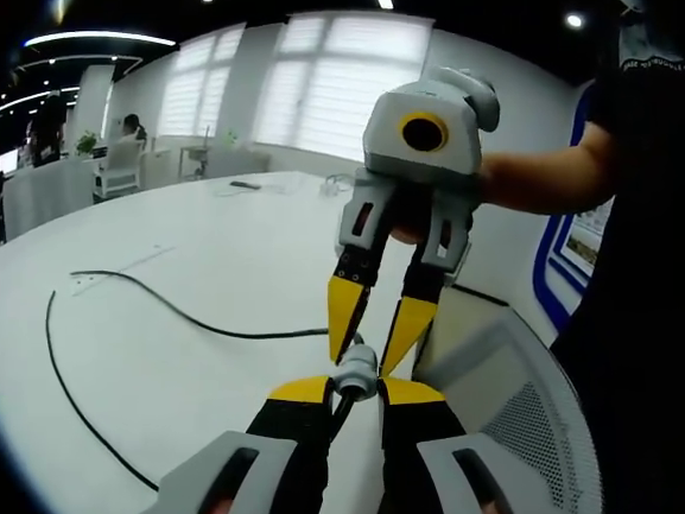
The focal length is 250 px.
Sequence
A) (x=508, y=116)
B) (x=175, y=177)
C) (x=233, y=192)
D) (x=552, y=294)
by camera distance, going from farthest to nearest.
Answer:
(x=175, y=177)
(x=508, y=116)
(x=552, y=294)
(x=233, y=192)

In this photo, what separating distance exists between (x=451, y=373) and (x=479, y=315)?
2.180m

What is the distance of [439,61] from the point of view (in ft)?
5.781

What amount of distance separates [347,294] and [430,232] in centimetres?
6.5

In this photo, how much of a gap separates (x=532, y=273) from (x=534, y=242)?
33.8cm

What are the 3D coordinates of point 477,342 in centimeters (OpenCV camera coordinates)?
(17.7, 11.1, 28.1)

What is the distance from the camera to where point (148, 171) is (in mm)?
2500

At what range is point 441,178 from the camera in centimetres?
15.2

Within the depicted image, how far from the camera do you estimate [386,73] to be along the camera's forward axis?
2.016 metres

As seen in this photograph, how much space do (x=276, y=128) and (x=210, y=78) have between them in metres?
1.638

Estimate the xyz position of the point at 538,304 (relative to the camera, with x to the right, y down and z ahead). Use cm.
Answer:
(167.6, 39.5, 164.3)

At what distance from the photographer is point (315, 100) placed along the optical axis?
2346 mm

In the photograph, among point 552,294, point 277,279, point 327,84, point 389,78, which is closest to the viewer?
point 277,279

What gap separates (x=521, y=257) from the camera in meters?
2.068

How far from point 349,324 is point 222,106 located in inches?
146.43

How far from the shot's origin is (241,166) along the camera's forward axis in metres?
1.910

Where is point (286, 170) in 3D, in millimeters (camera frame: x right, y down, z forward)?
(-640, -987, 2694)

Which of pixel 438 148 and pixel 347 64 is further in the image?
pixel 347 64

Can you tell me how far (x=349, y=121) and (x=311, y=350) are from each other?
2.502m

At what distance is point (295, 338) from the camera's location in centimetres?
36.1

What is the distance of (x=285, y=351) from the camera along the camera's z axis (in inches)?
13.10

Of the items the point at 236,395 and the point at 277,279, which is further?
the point at 277,279

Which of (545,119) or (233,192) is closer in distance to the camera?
(233,192)
